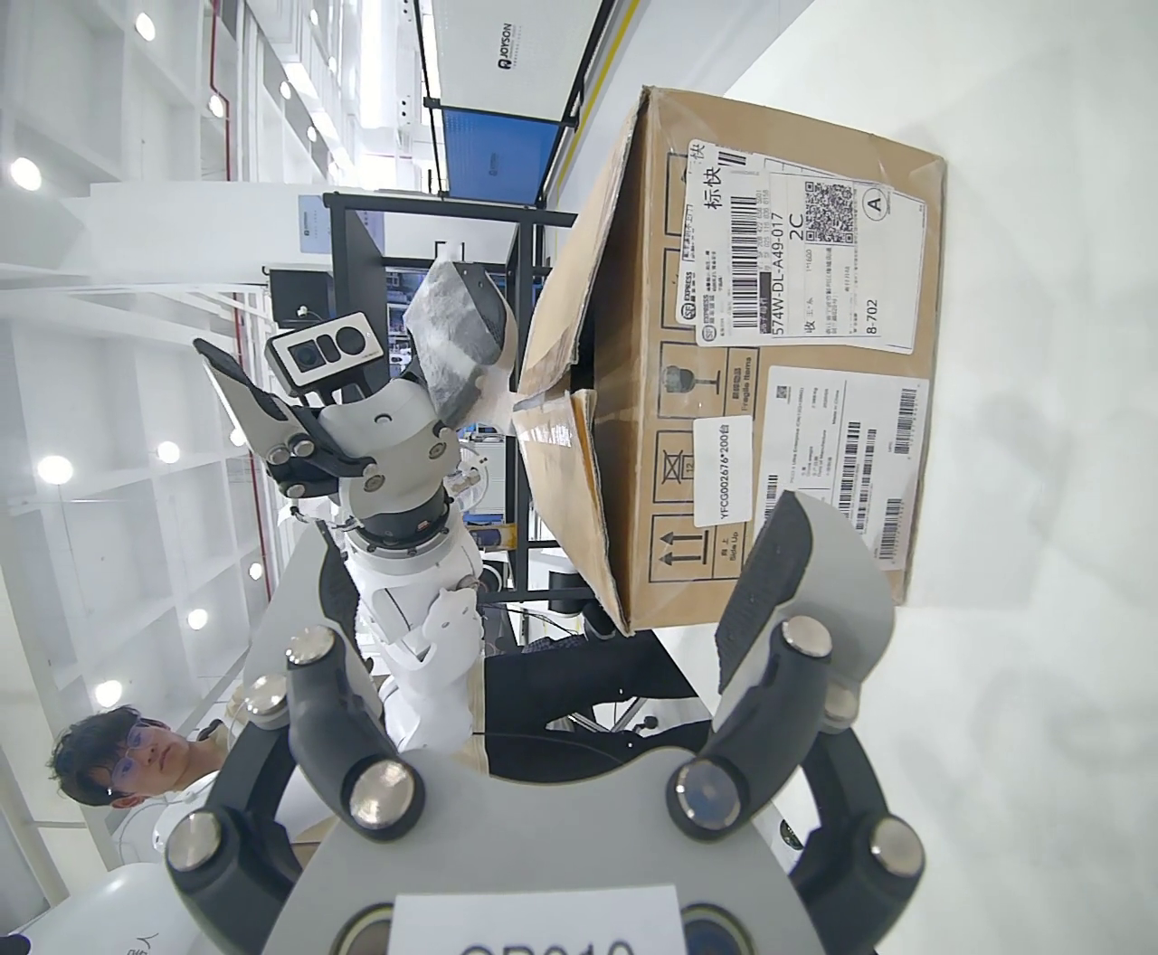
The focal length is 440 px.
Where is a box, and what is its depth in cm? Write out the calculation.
Pixel: (796, 298)
Edges: (695, 622), (763, 108)
Size in the image = sqrt((763 - 695)^2 + (622 - 108)^2) = 518 px
True size ≈ 24.0 cm
Distance from the camera = focal length * true size / size in the image = 440 * 24.0 / 518 = 20.4 cm
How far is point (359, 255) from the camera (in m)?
0.845
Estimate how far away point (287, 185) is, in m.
3.375
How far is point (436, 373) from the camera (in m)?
0.229
